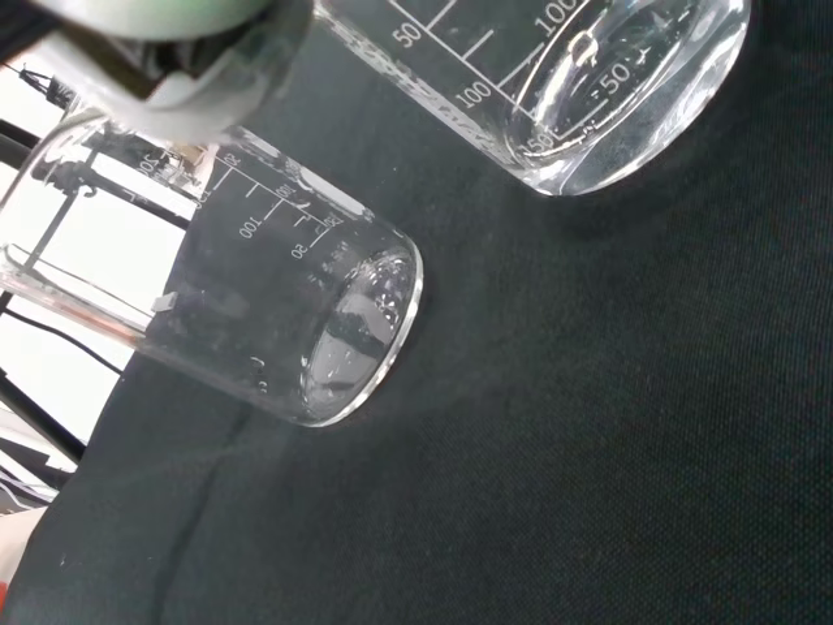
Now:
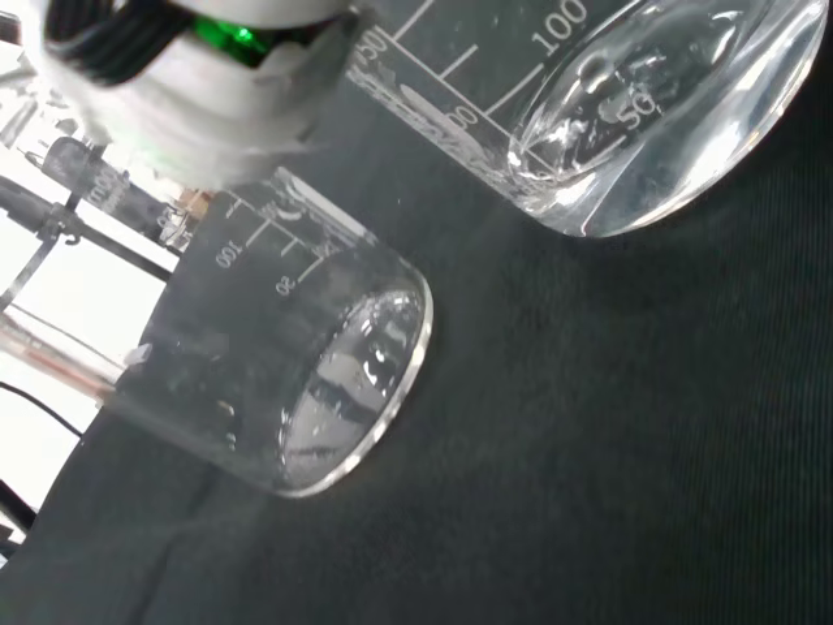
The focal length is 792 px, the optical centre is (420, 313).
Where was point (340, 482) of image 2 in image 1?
[351, 415]
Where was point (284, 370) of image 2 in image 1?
[302, 326]
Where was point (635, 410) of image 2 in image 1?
[568, 360]
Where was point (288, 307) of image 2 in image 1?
[300, 272]
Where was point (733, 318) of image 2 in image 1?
[639, 289]
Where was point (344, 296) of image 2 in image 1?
[347, 262]
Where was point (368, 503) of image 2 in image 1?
[374, 431]
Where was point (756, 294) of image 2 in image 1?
[656, 271]
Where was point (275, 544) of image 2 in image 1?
[301, 465]
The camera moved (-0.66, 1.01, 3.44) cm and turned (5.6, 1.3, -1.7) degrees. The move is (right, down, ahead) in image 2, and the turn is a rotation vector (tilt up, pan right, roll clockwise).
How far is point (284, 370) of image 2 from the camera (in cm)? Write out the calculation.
Match in image 1: (302, 326)
Lens distortion: small
With the camera's turn undone = (302, 326) rotated by (-5.6, -1.3, 1.7) degrees = (281, 400)
Disparity in y = 400 - 370 = 30 px
Pixels from centre = 400 - 313 = 87 px
Depth = (focal length * move down - pixels from centre * move ahead) / disparity = (792 * 1.01 - 87 * 3.44) / 30 = (799.92 - 299.28) / 30 = 500.64 / 30 = 16.7 cm
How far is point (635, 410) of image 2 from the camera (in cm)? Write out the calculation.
Match in image 1: (568, 360)
Lens distortion: small
With the camera's turn undone = (568, 360) rotated by (-5.6, -1.3, 1.7) degrees = (548, 442)
Disparity in x = 548 - 635 = -87 px
Pixels from centre = 548 - 420 = 128 px
Depth = (focal length * move right - pixels from centre * move ahead) / disparity = (792 * (-0.66) - 128 * 3.44) / (-87) = (-522.72 - 440.32) / (-87) = -963.04 / (-87) = 11.1 cm
